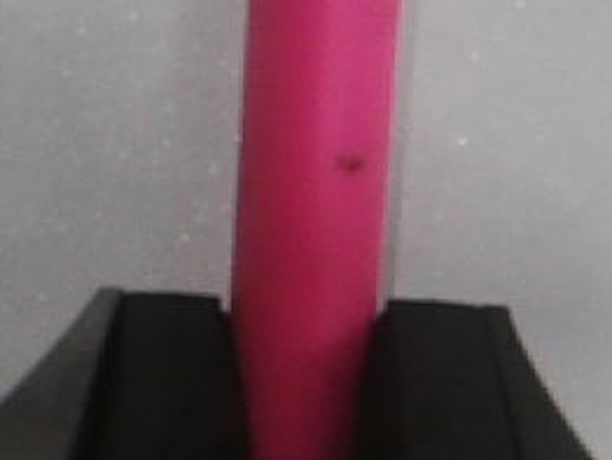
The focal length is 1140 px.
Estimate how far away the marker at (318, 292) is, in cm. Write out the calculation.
Real size ~ 1.4 cm
Edges: (231, 288), (378, 296)
Apparent size = sqrt((378 - 231)**2 + (296 - 288)**2) = 147 px
Distance from the camera = focal length * real size / apparent size = 1140 * 1.4 / 147 = 10.9 cm
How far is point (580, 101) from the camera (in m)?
0.126
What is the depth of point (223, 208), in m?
0.130
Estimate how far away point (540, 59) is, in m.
0.126
